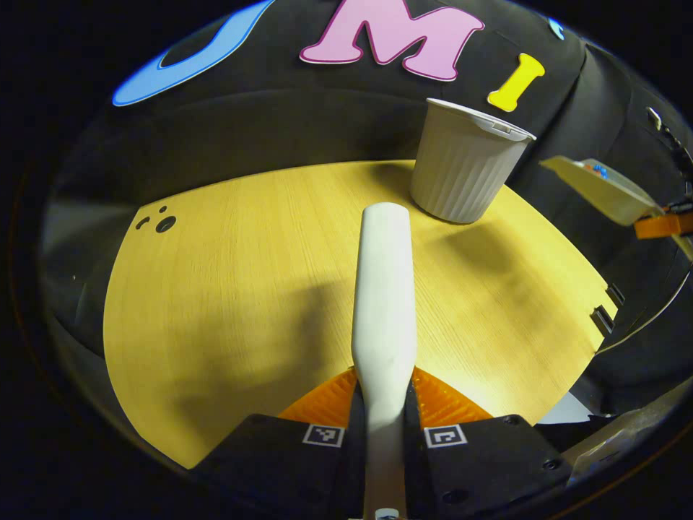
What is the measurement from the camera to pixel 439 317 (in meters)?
0.277

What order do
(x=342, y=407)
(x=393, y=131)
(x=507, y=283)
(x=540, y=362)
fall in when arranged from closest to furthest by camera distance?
1. (x=342, y=407)
2. (x=540, y=362)
3. (x=507, y=283)
4. (x=393, y=131)

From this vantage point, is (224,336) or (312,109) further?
(312,109)

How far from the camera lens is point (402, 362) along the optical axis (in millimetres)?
94

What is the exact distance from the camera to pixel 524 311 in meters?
0.283

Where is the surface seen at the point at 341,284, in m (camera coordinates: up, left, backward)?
(-0.038, 0.008, -0.310)

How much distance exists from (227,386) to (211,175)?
45.3 cm

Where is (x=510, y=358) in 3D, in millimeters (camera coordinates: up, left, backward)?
(-155, -218, -230)

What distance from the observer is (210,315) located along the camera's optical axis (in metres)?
0.264

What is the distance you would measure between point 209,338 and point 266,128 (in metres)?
0.426

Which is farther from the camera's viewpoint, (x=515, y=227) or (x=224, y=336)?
(x=515, y=227)

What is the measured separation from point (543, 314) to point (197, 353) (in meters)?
0.531

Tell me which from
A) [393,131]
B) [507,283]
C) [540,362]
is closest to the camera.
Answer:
[540,362]

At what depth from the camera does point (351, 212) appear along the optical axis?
414 millimetres

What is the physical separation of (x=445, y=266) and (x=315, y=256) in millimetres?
200

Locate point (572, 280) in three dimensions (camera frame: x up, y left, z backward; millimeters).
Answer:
(-50, -498, -329)

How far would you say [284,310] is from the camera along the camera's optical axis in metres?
0.280

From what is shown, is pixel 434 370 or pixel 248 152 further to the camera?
pixel 248 152

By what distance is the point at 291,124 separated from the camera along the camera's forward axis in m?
0.385

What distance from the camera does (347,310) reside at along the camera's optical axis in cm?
28.5

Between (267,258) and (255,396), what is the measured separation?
216 mm

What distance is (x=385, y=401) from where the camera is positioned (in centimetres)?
8.6

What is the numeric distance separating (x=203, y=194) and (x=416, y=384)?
0.547 m
